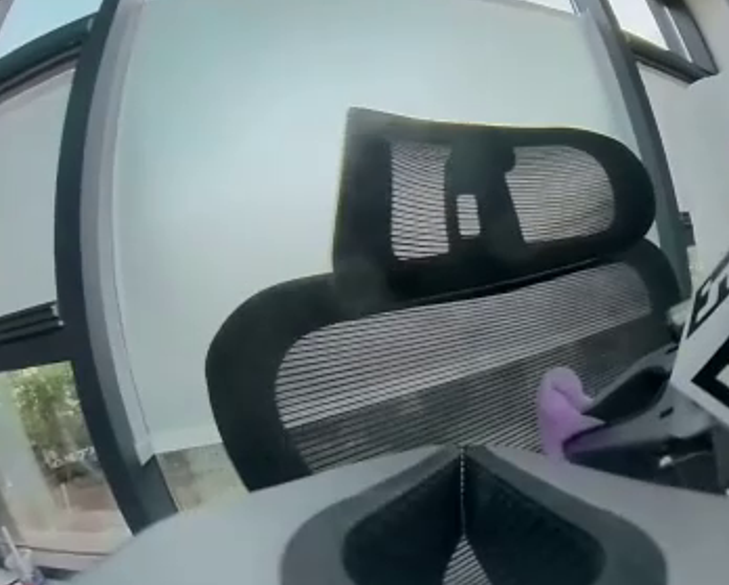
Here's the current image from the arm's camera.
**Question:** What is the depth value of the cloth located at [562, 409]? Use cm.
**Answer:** 20.7 cm or so.

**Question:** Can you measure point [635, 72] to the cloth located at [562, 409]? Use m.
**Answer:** Best guess: 1.338 m.

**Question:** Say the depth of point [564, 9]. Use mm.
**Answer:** Around 831 mm.

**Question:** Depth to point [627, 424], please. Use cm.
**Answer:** Its depth is about 14.9 cm.

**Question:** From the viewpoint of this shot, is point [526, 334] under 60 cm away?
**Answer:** Yep

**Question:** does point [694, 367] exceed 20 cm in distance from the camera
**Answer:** Nope

